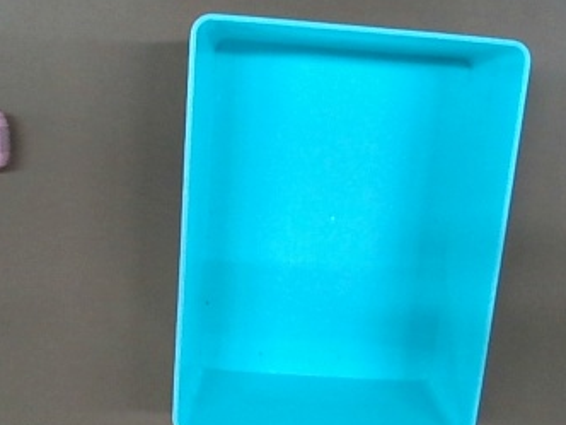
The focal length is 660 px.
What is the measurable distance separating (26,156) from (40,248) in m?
0.082

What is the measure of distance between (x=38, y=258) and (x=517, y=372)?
457mm

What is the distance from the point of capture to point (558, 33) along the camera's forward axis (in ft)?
1.846

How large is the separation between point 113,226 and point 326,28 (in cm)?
26.2

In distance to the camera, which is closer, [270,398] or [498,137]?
[498,137]

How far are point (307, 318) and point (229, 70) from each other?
231 millimetres

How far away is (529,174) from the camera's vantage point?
0.587 metres

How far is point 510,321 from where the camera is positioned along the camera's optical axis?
61.4 cm

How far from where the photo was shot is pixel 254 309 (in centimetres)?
60.1

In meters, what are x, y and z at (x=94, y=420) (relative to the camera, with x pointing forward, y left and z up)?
(0.620, 0.178, -0.196)

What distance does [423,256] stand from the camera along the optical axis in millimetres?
595

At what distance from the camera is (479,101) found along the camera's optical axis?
543mm

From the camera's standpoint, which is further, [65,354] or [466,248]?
[65,354]

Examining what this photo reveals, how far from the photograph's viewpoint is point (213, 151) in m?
0.570

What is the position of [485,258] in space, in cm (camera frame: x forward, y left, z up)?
(52.0, -16.0, -3.6)

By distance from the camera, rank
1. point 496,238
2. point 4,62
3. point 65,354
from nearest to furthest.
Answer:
point 496,238 → point 4,62 → point 65,354

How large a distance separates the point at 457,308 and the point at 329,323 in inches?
4.57

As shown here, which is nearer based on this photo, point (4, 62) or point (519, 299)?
point (4, 62)

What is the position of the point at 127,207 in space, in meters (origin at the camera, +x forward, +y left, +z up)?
(0.580, 0.137, 0.004)

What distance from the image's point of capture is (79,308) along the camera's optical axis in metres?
0.597

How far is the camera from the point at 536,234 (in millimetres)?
598

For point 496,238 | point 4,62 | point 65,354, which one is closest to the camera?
point 496,238

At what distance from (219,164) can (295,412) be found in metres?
0.219
